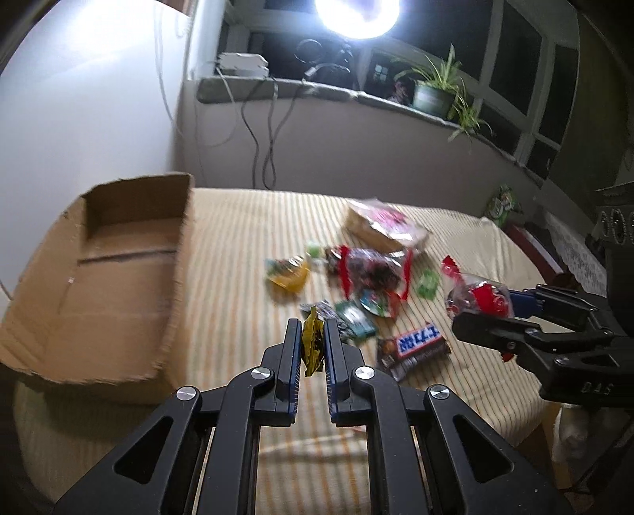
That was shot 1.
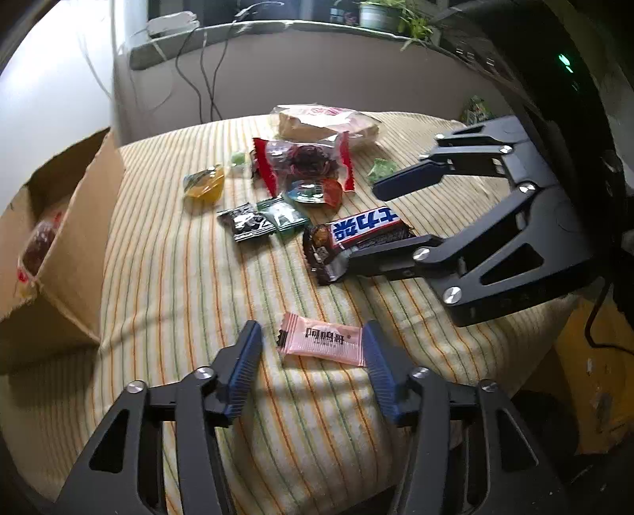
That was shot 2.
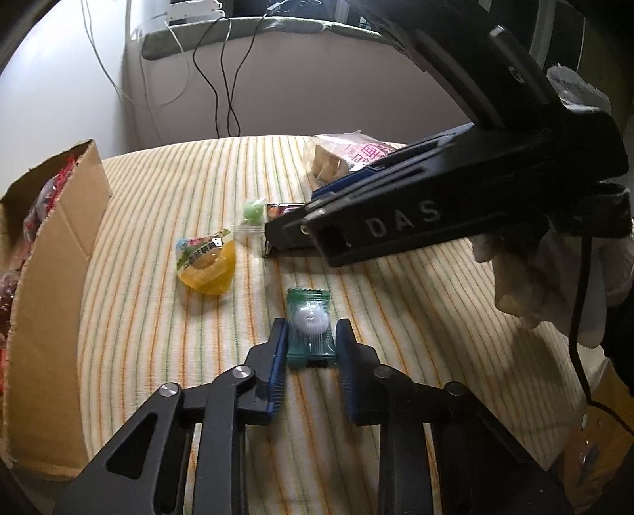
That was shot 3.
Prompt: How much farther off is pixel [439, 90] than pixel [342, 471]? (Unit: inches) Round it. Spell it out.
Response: Sixteen inches.

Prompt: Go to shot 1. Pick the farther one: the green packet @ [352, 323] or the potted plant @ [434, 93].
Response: The potted plant.

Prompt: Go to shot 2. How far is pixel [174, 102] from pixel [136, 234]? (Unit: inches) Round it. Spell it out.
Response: Twenty-two inches.

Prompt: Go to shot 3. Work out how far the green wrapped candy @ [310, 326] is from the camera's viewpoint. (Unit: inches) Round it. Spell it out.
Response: Five inches.

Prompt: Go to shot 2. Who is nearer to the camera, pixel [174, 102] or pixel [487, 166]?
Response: Pixel [487, 166].

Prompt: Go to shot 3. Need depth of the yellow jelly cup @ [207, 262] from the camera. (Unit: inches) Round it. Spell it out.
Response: Five inches.

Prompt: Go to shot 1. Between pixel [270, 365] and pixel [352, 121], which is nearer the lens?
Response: Pixel [270, 365].

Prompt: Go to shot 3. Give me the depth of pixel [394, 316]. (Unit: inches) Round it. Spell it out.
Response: Five inches.

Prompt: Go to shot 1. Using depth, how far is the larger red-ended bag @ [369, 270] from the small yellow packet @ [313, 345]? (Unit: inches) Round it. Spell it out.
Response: Six inches.

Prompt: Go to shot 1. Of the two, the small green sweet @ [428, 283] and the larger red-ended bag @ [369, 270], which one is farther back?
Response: The small green sweet.

